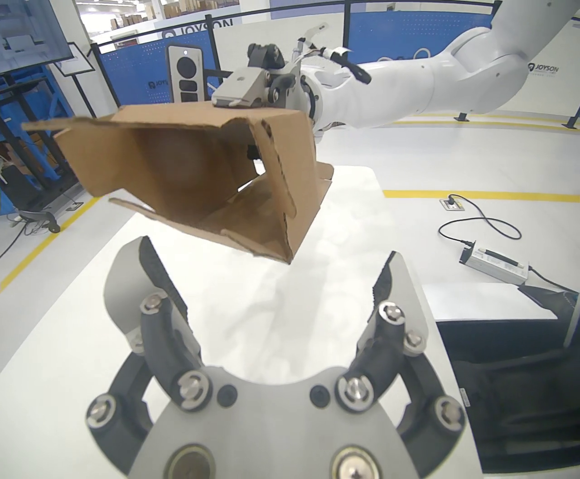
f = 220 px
Input: Given the point at column 192, row 263 and the point at column 480, row 139, return the one farther from the camera.
Output: the point at column 480, row 139
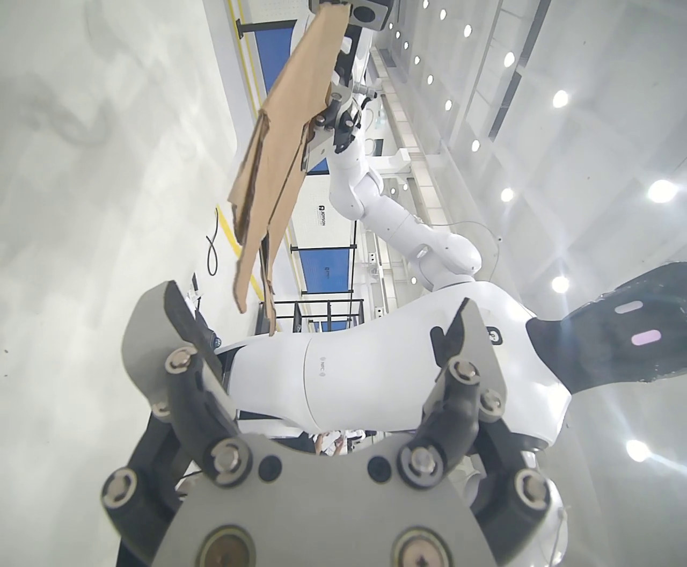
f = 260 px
Input: Given the point at column 567, row 184 and the point at column 449, row 11, return the one farther from the camera.
Output: the point at column 449, row 11
